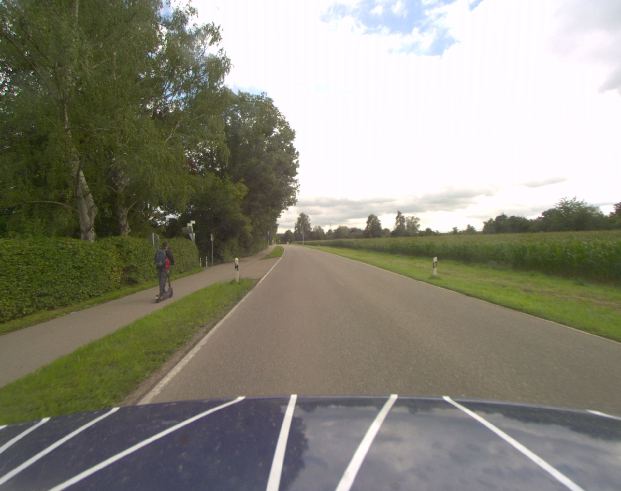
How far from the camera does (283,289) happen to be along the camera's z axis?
10873 mm

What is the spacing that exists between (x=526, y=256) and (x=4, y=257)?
852 inches

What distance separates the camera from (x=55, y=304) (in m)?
8.72

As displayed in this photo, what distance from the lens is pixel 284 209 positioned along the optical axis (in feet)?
137

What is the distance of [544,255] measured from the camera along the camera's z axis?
49.4ft

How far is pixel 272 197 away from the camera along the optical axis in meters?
40.1

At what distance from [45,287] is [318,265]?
1389cm

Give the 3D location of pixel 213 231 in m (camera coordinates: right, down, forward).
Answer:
(-9.21, -1.27, 27.34)

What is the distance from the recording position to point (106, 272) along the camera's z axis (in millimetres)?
10920

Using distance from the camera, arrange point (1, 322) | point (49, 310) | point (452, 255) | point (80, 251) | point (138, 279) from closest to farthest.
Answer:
point (1, 322)
point (49, 310)
point (80, 251)
point (138, 279)
point (452, 255)

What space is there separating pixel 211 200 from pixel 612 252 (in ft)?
84.8

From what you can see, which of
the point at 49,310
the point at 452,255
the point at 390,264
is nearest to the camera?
the point at 49,310

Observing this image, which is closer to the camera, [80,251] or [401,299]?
[401,299]

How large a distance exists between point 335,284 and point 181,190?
12.2 meters

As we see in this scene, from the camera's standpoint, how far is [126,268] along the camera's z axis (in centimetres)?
1243

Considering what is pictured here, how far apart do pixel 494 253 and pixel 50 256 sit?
69.9ft

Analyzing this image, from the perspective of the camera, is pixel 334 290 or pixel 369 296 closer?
pixel 369 296

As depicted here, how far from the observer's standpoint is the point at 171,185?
16.9 m

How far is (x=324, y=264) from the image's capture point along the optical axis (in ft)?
65.3

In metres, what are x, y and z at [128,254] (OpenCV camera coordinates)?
(-8.04, 0.39, 12.59)

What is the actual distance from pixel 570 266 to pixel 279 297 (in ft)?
42.8

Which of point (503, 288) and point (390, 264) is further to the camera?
point (390, 264)

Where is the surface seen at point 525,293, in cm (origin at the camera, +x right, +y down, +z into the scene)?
(699, 157, 1013)
